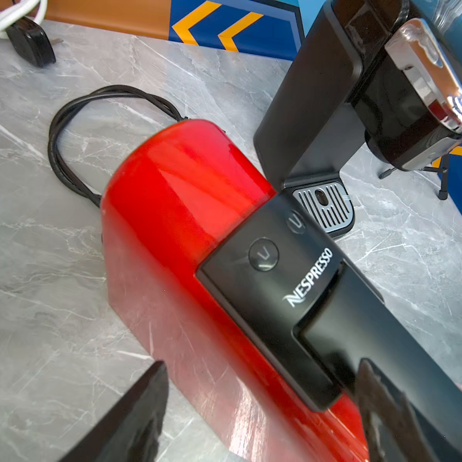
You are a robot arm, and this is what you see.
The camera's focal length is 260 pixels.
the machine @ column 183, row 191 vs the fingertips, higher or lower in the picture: higher
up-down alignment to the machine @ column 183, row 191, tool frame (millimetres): up: 49
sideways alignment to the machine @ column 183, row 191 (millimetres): left: 36
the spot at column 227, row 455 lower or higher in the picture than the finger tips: lower
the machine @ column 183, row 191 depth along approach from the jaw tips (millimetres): 48
